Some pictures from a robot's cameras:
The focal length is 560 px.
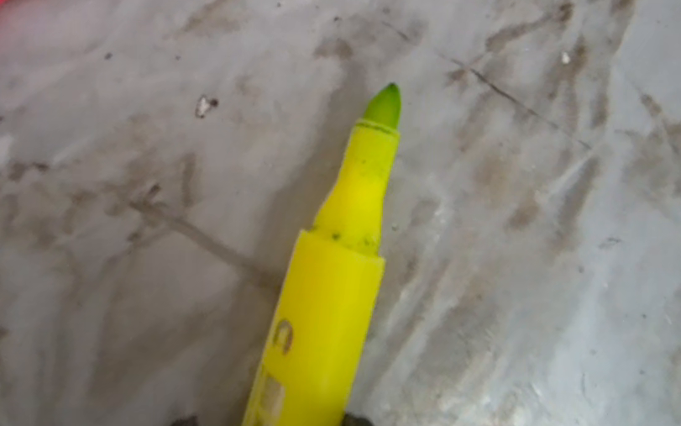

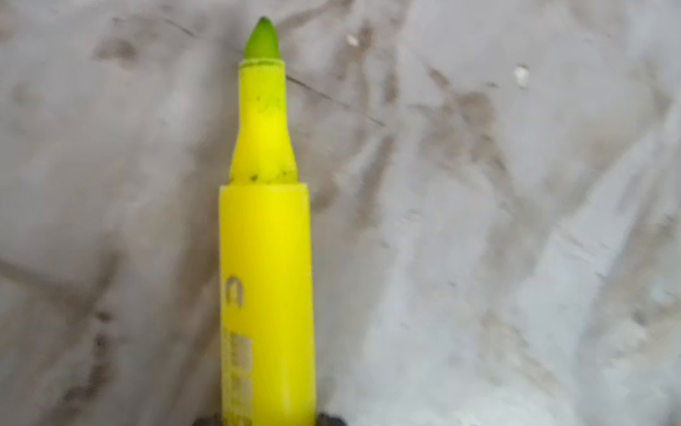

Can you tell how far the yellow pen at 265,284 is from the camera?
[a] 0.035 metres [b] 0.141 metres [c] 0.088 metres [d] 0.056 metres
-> c
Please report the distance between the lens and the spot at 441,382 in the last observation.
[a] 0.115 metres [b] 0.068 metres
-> a
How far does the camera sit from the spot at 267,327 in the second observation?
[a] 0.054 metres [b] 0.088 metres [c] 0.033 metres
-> b
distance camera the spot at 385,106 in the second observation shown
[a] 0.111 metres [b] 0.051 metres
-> a
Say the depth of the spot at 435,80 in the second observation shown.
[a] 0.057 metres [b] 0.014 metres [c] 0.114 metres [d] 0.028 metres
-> c
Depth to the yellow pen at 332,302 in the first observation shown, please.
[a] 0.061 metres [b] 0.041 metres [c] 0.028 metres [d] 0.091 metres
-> d
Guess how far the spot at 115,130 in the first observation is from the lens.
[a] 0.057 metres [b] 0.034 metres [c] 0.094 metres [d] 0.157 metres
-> c
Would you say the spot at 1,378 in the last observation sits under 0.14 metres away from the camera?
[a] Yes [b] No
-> a
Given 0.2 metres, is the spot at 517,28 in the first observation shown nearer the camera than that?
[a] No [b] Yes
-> b
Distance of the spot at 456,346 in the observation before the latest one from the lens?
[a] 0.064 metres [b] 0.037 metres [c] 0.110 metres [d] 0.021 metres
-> c
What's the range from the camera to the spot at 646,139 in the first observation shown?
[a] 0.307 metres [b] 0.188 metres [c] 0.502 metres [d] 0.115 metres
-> d
